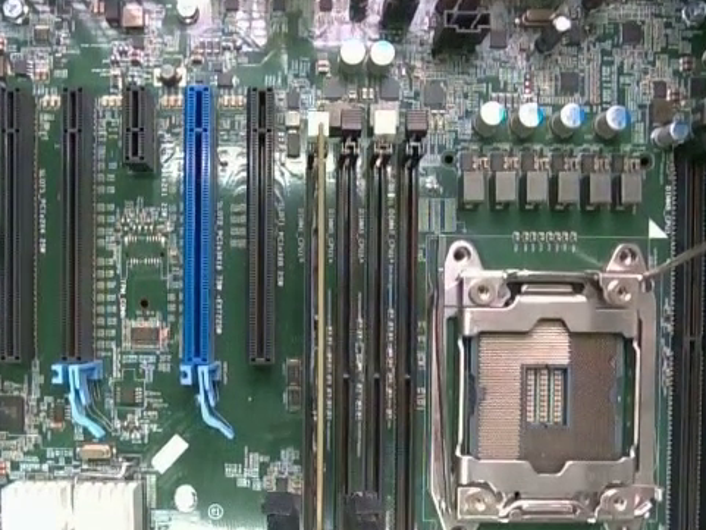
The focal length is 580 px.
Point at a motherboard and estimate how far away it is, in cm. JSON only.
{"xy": [335, 231], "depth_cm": 19.4}
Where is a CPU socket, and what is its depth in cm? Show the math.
Location: (543, 373)
Edge pixels: (544, 272), (544, 521)
Span in the image = 521 - 272 = 249 px
Actual span ~ 8.3 cm
Depth = focal length * actual span / span in the image = 580 * 8.3 / 249 = 19.3 cm
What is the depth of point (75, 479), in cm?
19.5
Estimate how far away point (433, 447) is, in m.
0.195
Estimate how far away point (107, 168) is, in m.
0.196
